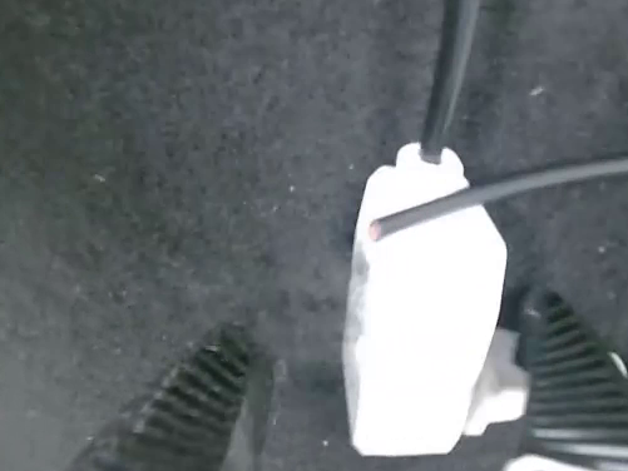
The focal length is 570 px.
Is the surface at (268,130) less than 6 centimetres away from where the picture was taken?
No.
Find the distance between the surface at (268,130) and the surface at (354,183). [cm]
1.9
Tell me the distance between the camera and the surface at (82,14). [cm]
10.1
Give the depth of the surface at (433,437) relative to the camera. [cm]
11.0
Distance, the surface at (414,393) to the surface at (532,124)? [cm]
5.4
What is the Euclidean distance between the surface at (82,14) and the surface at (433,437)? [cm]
10.1
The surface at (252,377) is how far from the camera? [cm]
10.8
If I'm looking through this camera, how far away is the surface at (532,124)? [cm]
10.2
